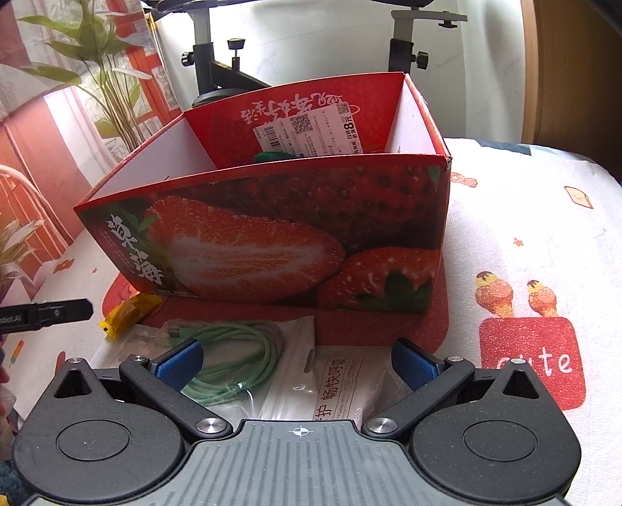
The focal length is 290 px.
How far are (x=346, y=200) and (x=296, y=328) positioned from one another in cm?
10.8

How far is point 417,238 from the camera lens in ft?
0.486

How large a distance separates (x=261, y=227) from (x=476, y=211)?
22.7 cm

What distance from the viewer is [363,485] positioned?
0.043m

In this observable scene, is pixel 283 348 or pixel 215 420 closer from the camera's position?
pixel 215 420

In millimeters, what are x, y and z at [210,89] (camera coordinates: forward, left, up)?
(754, 278, 570)

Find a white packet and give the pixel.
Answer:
(342, 385)

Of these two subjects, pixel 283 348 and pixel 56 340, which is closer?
pixel 283 348

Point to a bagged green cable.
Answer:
[233,350]

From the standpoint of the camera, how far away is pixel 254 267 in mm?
202

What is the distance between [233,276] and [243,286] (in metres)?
0.013

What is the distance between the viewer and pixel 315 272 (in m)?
0.191

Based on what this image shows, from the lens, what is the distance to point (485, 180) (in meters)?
0.287

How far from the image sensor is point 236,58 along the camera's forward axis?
0.668 metres

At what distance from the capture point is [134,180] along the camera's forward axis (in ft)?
0.898

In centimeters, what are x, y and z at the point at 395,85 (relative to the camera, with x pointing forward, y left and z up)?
(25.8, -10.6, 20.3)

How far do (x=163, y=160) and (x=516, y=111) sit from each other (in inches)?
26.32

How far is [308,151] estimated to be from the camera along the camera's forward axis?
1.142ft

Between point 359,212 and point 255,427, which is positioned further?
point 359,212
